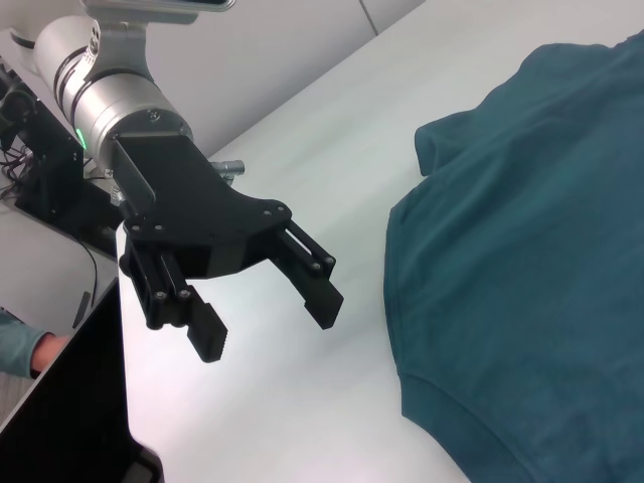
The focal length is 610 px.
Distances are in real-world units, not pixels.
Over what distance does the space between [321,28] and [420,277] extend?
19.23 inches

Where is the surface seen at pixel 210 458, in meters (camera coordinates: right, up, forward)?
(-0.072, -0.133, 0.379)

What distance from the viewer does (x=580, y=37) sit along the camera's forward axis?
0.521 metres

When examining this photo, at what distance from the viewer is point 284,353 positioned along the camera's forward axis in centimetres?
41.5

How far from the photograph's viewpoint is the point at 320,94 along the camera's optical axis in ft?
2.405

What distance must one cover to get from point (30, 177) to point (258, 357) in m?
1.255

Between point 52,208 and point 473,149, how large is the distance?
1.358 metres

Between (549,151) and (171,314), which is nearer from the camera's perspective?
(171,314)

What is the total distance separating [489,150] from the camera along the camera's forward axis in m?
0.437

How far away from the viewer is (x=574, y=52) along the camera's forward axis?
0.494 m

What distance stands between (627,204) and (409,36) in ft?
1.429

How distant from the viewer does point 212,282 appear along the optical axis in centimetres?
53.7

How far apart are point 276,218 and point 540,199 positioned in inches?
7.07

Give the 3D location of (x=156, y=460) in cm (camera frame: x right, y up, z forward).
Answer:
(-13.3, -16.9, 47.8)

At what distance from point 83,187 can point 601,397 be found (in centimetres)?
148.6

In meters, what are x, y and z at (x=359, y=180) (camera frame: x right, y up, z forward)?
(0.028, 0.055, 0.535)

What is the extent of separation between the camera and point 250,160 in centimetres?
69.7

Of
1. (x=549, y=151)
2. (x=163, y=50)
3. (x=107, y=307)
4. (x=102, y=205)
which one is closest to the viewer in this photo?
(x=549, y=151)

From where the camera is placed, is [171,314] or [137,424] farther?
[137,424]

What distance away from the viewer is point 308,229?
0.517 metres

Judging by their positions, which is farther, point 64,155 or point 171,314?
point 64,155

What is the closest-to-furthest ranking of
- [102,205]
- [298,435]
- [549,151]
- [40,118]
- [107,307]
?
1. [298,435]
2. [549,151]
3. [107,307]
4. [40,118]
5. [102,205]

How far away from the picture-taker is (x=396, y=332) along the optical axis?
0.370 metres
